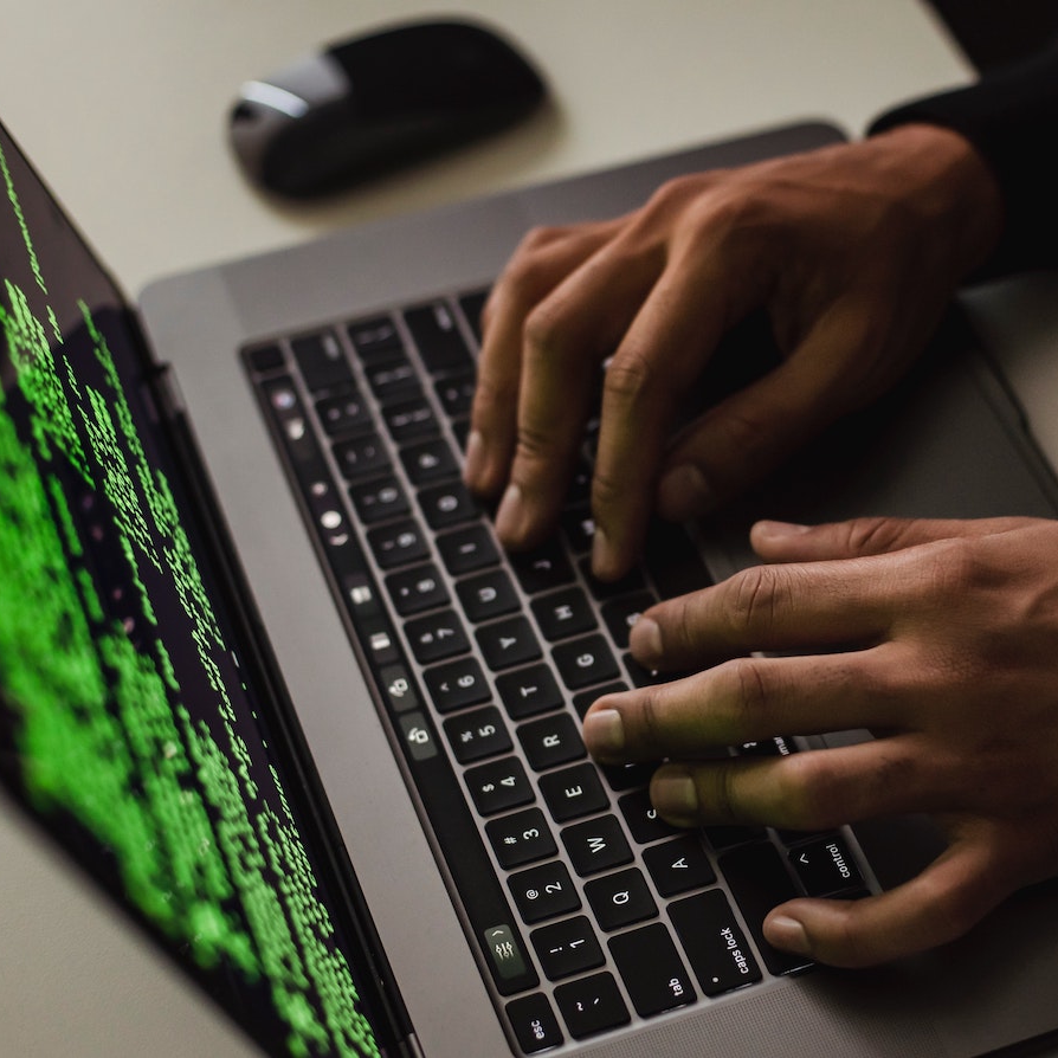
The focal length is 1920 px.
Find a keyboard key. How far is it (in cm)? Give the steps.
Location: (760, 897)
Edges: (744, 846), (785, 973)
Size in pixels = sqrt((785 - 744)^2 + (973 - 846)^2) = 133 px
Real size: about 3.7 cm
Depth = focal length * real size / size in pixels = 1920 * 3.7 / 133 = 53.4 cm
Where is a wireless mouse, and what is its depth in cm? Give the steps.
Location: (378, 104)
Edges: (233, 146), (529, 63)
Size in pixels = sqrt((529 - 233)^2 + (146 - 63)^2) = 307 px
Real size: about 11.1 cm
Depth = focal length * real size / size in pixels = 1920 * 11.1 / 307 = 69.4 cm
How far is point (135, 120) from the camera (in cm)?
70.4
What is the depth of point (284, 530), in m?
0.600
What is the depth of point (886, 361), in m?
0.642
